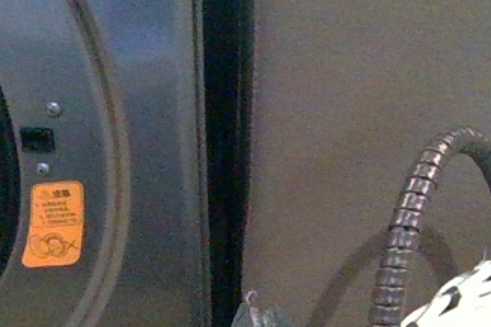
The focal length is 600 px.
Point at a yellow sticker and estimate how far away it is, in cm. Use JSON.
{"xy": [54, 237], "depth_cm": 35.9}
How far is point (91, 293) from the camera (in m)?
0.375
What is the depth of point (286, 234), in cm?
37.4
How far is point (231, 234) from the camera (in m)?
0.397
